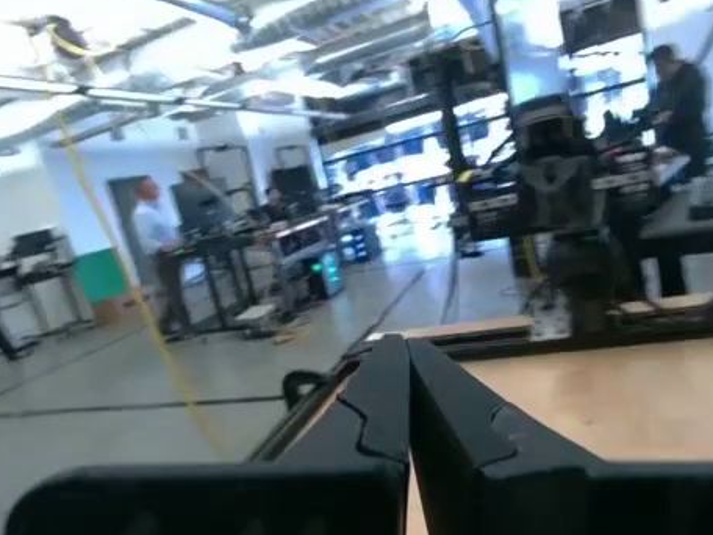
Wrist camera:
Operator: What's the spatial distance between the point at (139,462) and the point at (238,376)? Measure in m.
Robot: 1.03 meters.
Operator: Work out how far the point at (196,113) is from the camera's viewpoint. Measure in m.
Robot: 5.65 meters.
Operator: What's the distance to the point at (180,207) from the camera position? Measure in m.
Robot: 4.22 meters.
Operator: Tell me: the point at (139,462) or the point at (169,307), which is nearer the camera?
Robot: The point at (139,462).
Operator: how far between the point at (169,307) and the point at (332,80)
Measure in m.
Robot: 2.89 meters.
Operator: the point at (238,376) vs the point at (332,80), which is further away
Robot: The point at (332,80).
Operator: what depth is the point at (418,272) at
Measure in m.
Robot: 4.92 meters.
